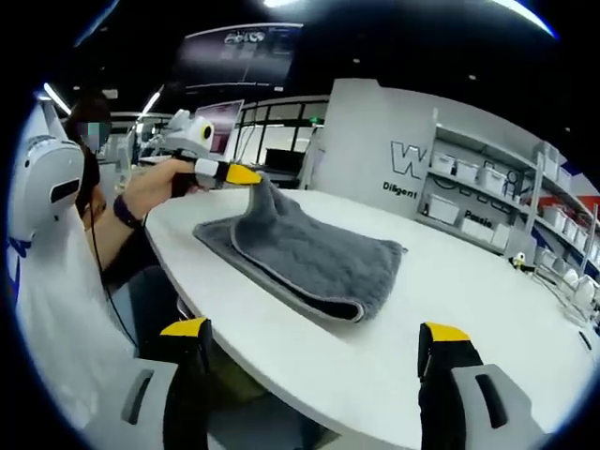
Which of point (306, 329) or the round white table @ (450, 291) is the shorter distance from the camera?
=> point (306, 329)
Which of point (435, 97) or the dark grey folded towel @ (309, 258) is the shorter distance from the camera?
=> the dark grey folded towel @ (309, 258)
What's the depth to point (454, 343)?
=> 6.8 cm
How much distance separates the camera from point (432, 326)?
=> 9.0 cm
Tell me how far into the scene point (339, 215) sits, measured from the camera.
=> 76.8 cm
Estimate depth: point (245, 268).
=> 26.2 cm
